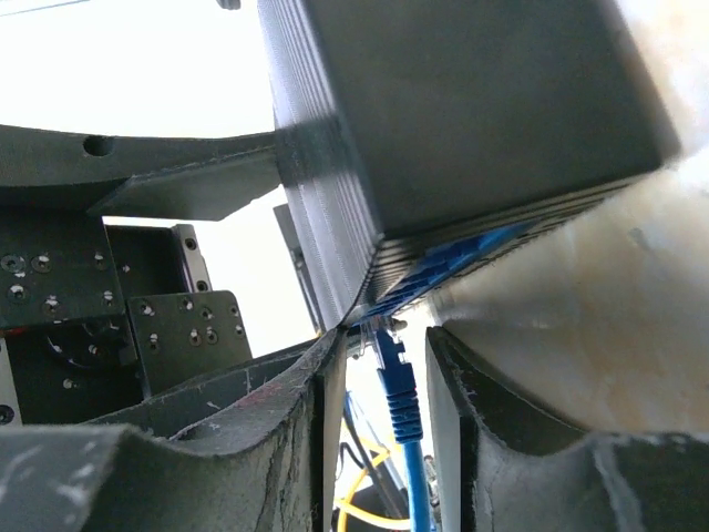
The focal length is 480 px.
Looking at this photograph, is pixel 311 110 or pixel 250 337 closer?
pixel 311 110

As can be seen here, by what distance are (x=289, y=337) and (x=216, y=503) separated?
780 mm

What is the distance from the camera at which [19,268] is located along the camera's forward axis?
157 millimetres

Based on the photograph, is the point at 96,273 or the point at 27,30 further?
the point at 27,30

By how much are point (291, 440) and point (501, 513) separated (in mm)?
31

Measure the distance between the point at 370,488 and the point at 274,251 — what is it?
41.9 centimetres

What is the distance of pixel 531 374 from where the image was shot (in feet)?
0.300

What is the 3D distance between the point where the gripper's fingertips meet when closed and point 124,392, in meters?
0.102

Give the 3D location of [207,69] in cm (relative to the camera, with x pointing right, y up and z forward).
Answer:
(-23.4, 31.7, 79.5)

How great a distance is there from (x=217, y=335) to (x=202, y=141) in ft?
0.259

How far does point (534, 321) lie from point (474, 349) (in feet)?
0.126

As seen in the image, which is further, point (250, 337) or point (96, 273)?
point (250, 337)

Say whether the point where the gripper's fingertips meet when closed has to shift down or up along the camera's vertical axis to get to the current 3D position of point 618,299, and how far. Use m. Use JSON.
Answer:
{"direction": "up", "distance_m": 0.017}

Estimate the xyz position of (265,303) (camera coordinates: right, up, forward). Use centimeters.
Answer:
(-14.5, -6.2, 81.1)

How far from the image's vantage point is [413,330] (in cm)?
17.7

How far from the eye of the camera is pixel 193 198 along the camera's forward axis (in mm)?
190

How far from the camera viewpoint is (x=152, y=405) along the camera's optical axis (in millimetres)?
149

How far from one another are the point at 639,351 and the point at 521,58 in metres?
0.039

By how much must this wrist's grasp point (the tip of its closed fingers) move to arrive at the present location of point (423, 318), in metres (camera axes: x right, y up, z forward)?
(0.013, 0.004, 0.011)

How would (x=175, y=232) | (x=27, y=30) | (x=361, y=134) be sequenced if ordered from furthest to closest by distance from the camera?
1. (x=27, y=30)
2. (x=175, y=232)
3. (x=361, y=134)

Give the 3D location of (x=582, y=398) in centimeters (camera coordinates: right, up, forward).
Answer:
(3.7, -2.2, 7.5)

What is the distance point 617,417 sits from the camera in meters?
0.067

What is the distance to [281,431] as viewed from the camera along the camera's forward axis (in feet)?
0.234

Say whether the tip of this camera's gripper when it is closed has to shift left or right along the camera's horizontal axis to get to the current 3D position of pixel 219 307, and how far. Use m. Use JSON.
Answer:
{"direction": "left", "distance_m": 0.067}

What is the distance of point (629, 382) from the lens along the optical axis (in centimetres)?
6.1

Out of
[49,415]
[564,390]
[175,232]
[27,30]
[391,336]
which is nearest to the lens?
[564,390]

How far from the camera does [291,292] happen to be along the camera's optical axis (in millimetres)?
817
